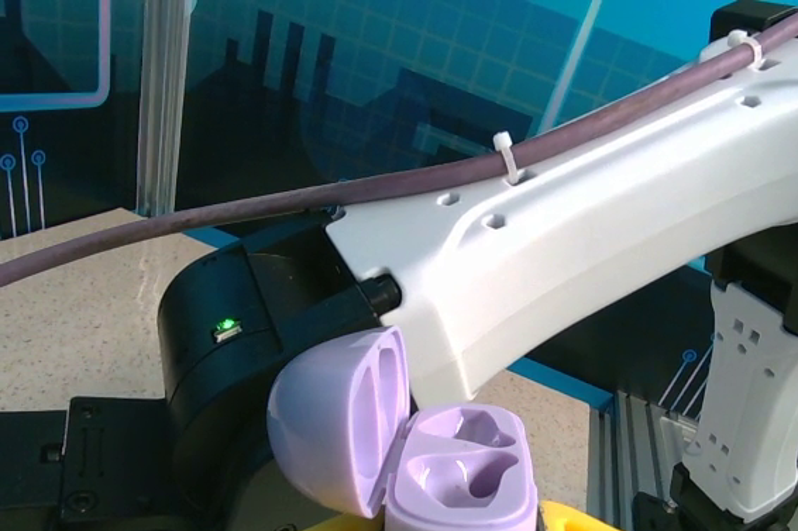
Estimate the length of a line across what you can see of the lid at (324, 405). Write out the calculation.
Actual size ~ 2.1 cm
Edge pixels: (273, 388), (398, 430)
Size in the image = sqrt((398 - 273)**2 + (430 - 388)**2) = 132 px
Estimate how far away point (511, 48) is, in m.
0.630
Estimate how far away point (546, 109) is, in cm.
64.9
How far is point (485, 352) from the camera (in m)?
0.164
